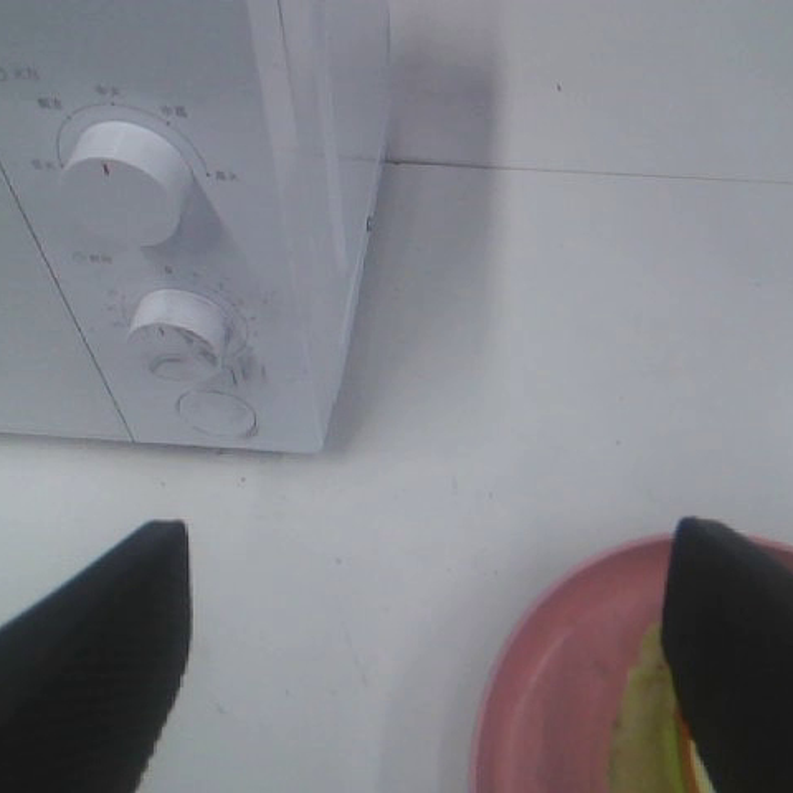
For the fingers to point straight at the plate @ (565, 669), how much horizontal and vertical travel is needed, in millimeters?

61 mm right / 175 mm down.

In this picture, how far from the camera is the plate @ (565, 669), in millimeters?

353 mm.

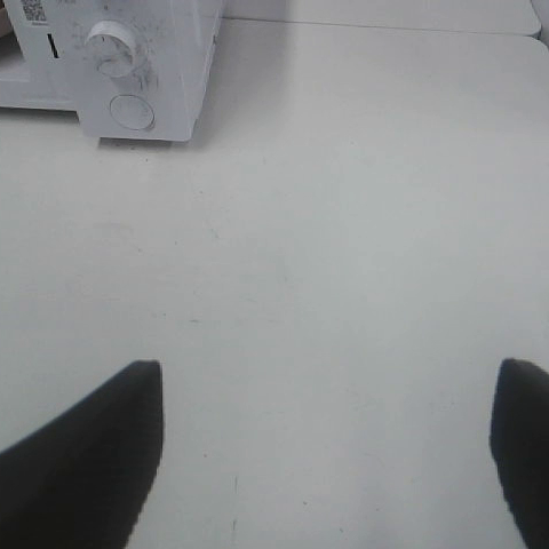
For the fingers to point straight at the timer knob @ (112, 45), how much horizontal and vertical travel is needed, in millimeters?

151 mm left / 64 mm up.

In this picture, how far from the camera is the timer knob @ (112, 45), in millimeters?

418 mm.

